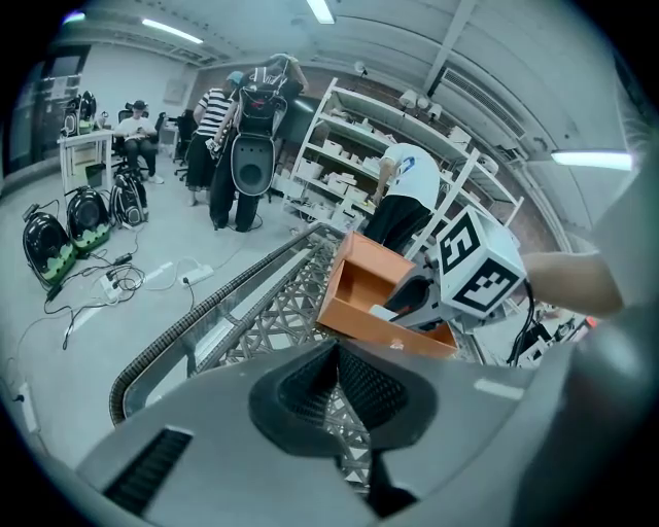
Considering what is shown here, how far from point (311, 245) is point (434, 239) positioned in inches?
87.33

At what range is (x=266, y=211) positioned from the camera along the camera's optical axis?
200.0 cm

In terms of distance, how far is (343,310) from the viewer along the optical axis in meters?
0.196

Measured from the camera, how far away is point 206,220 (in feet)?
4.236

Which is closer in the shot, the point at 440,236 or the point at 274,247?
the point at 440,236

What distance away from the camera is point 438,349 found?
0.204 m

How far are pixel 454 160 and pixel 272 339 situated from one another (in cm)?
273.7

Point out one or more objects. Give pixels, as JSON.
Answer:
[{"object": "grey floor", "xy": [114, 310]}]

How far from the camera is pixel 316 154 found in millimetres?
2212

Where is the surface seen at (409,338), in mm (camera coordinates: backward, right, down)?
(-199, 115, 115)

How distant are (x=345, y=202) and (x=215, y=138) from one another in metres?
1.525

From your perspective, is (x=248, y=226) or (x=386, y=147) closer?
(x=248, y=226)

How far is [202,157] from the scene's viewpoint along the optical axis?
1041 mm

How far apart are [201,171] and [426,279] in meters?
1.903

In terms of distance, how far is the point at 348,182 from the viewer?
5.910ft

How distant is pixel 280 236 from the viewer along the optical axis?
166.6cm

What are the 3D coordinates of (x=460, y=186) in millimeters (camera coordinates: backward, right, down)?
(-1456, 1572, -888)

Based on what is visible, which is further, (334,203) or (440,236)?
(334,203)
